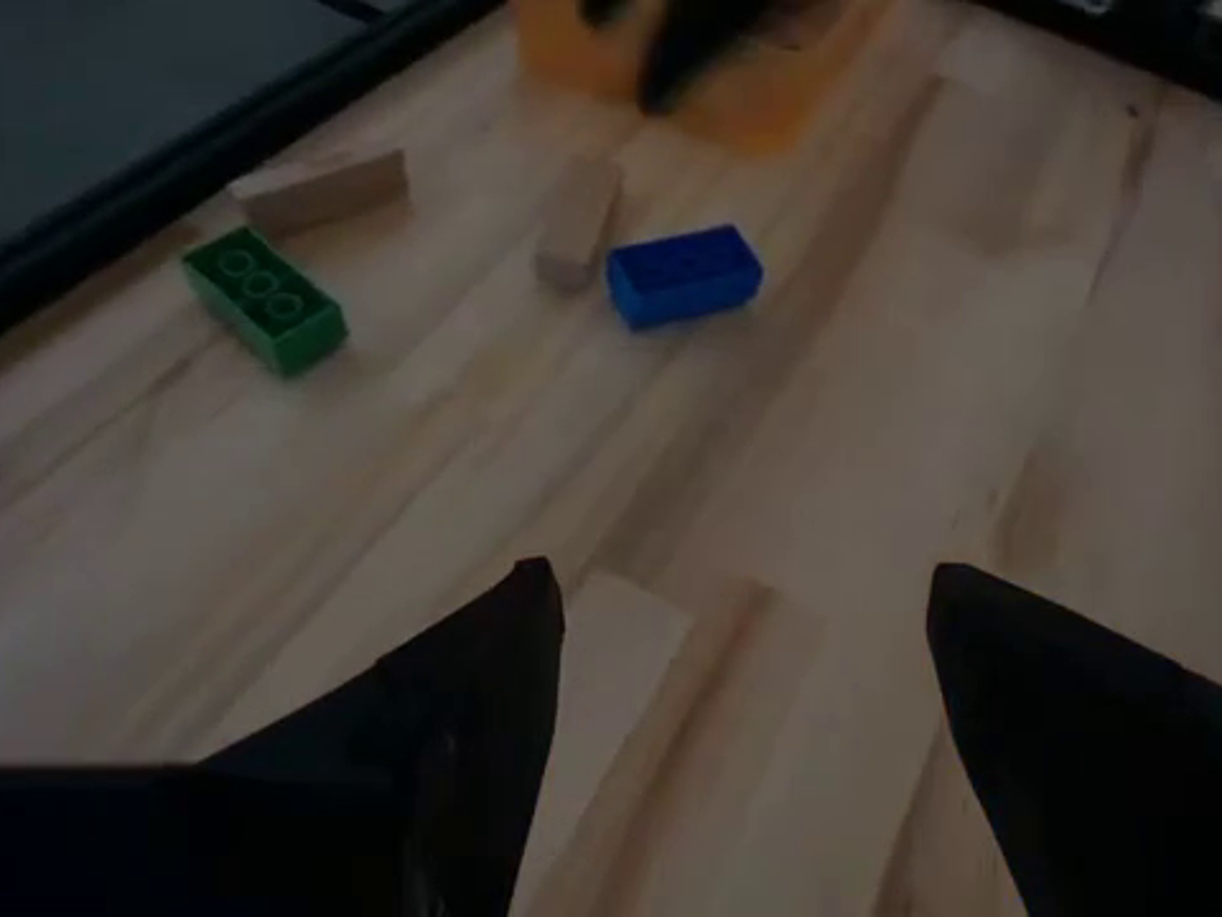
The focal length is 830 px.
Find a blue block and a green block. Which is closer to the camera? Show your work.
Blue block: pixel (683, 271), depth ≈ 36.2 cm
Green block: pixel (266, 301), depth ≈ 32.7 cm
Depths: 32.7 < 36.2
Answer: green block
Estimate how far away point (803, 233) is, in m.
0.426
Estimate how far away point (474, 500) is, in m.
0.313
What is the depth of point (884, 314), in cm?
40.2
